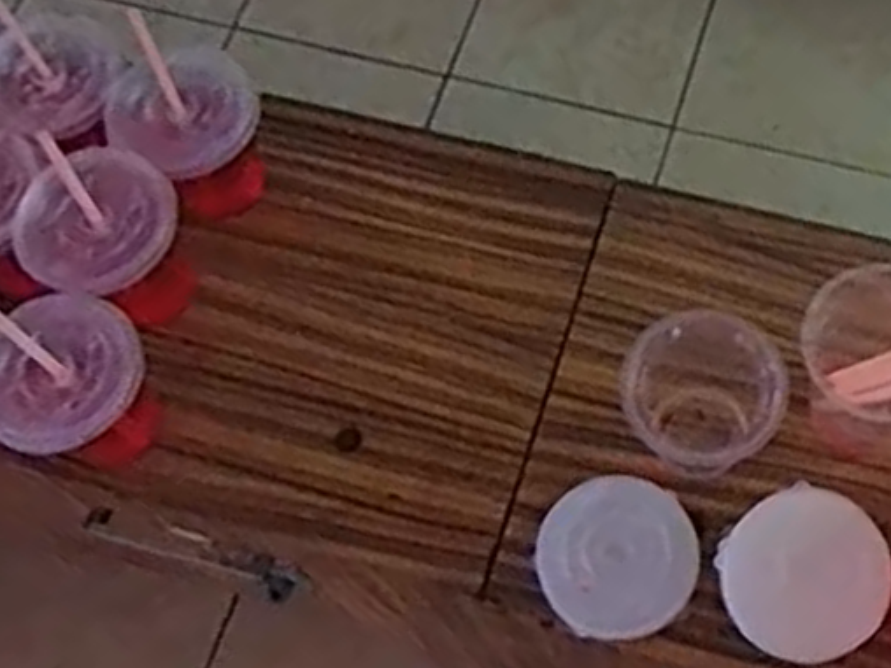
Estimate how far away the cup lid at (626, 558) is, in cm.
72.8
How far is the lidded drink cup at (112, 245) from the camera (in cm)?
76.7
